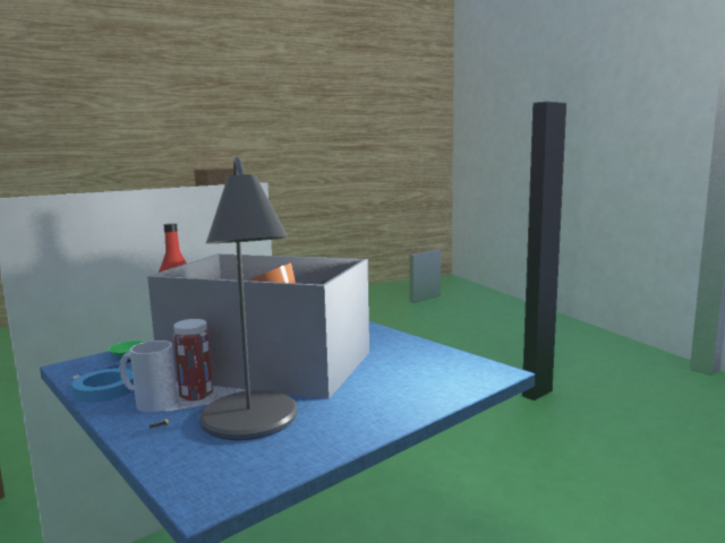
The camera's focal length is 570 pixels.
Judging by depth only, is the mug seen at <152, 376> nearer to the viewer than the surface at <48, 291>? Answer yes or no.

Yes.

How much farther into the scene does the surface at <249, 268> lie than the surface at <215, 417>?

38.8 cm.

Compare the depth of the surface at <557, 192> and the surface at <333, 291>; which is closer to the camera?

The surface at <333, 291>.

